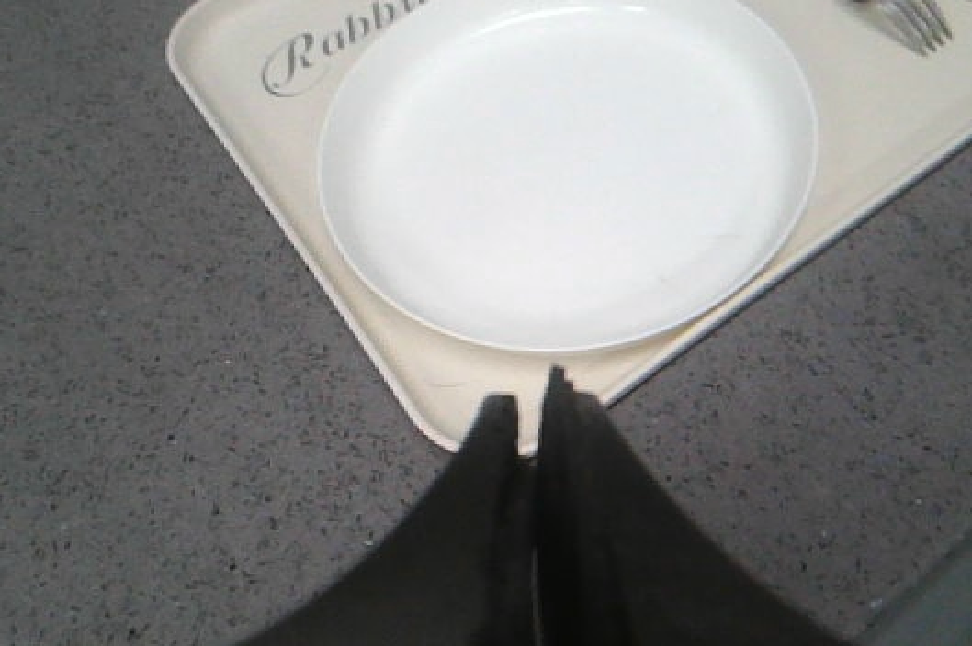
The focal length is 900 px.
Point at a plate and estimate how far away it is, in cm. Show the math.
Pixel: (570, 151)
Edge pixels: (320, 155), (814, 155)
Size in the image = 814 - 320 = 494 px
Actual size ≈ 18.2 cm
Depth = focal length * actual size / size in the image = 900 * 18.2 / 494 = 33.2 cm
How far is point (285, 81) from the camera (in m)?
0.392
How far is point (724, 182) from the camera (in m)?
0.334
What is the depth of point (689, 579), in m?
0.074
